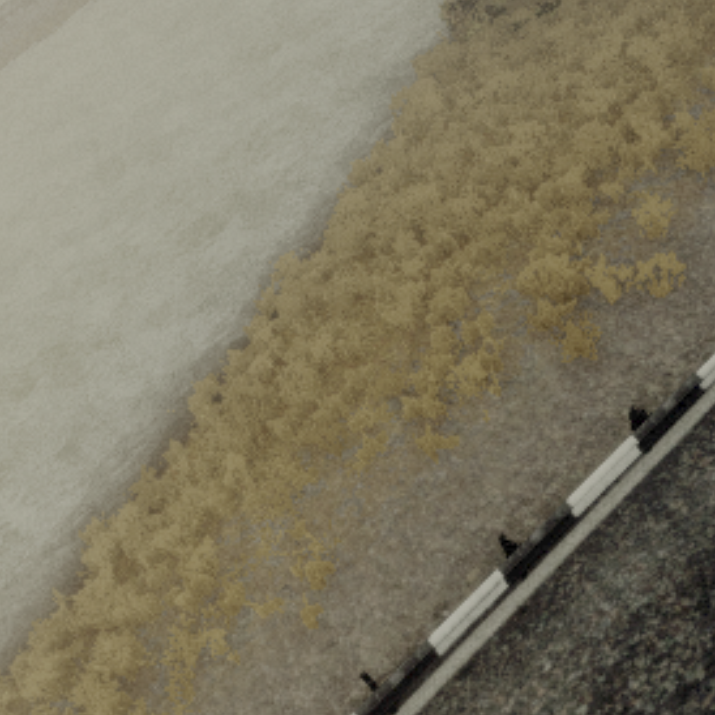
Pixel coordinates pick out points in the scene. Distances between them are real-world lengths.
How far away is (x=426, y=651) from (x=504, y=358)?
4584 millimetres

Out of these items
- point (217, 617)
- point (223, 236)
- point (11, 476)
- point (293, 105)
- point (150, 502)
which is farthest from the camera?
point (293, 105)

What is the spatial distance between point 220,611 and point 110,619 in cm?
169

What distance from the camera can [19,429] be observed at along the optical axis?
50.8 feet

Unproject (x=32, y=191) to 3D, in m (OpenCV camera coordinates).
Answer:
(-9.28, -4.74, 22.29)

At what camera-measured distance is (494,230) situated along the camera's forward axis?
13901 millimetres

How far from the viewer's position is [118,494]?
13.1 m

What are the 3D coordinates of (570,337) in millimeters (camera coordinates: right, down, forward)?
(2546, -281, 11303)

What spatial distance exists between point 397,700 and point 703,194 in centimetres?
819

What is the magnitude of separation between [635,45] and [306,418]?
27.9 ft

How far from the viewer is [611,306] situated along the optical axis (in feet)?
39.2

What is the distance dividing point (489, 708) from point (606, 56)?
36.0 ft

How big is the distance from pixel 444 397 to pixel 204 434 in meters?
3.84

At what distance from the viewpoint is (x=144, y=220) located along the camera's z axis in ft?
61.8

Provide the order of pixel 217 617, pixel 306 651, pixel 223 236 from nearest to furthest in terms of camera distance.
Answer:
pixel 306 651 → pixel 217 617 → pixel 223 236

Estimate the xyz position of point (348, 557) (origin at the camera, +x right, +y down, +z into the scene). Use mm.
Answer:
(-209, 2469, 10744)

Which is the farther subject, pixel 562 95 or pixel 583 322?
pixel 562 95

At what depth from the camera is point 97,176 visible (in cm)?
2128

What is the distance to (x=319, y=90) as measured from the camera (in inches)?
770

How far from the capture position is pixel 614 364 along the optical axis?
11.3m

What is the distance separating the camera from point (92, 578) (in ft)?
39.4

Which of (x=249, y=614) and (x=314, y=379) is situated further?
(x=314, y=379)

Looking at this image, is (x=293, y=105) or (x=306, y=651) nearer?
(x=306, y=651)
